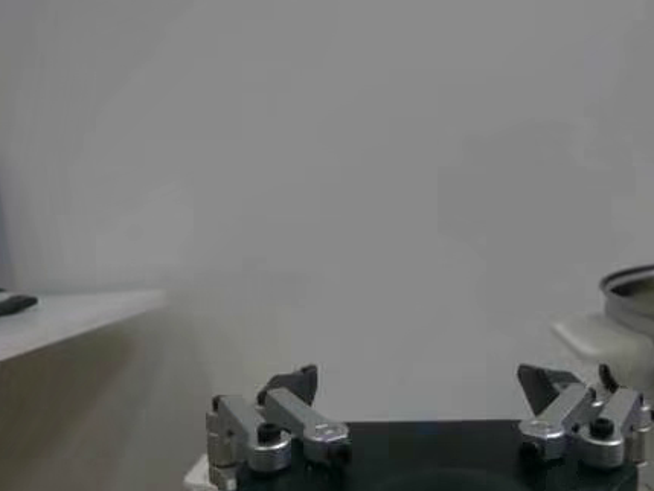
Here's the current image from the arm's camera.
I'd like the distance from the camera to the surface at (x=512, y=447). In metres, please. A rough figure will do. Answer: Close to 0.16 m.
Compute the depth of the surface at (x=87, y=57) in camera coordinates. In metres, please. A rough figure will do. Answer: It's roughly 0.70 m from the lens.
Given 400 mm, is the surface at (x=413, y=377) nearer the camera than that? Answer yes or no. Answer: no
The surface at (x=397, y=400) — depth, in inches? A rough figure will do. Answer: 26 in or so.
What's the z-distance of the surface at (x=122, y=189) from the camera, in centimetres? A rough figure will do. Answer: The surface at (x=122, y=189) sits about 71 cm away.
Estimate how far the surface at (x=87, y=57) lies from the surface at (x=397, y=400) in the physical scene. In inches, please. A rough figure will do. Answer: I'd say 24 in.
